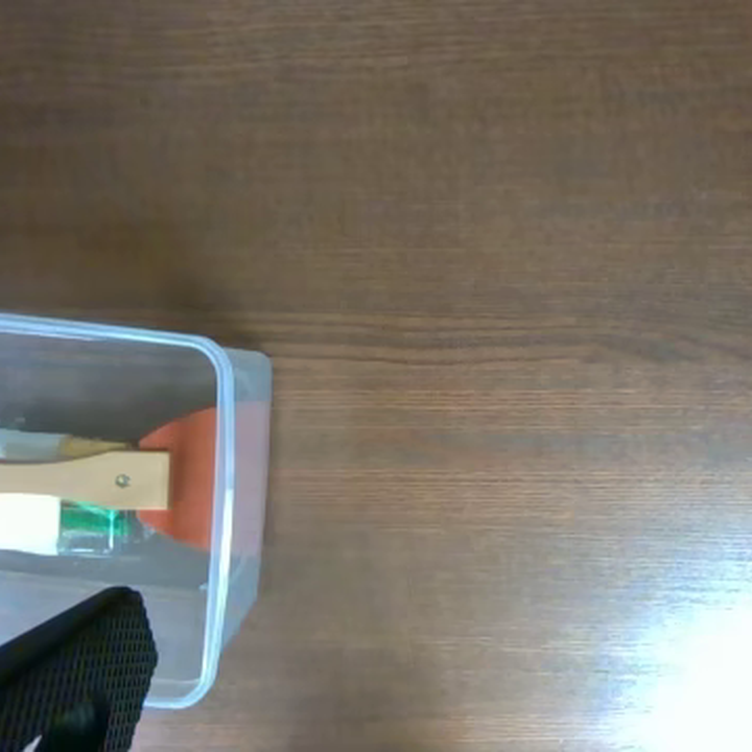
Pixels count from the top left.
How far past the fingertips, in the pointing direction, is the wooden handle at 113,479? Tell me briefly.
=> 25.3 centimeters more.
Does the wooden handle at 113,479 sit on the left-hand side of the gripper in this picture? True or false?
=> true
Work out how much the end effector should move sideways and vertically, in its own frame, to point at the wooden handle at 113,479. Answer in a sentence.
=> It's 20.4 centimeters left and 14.4 centimeters down in the gripper's frame.
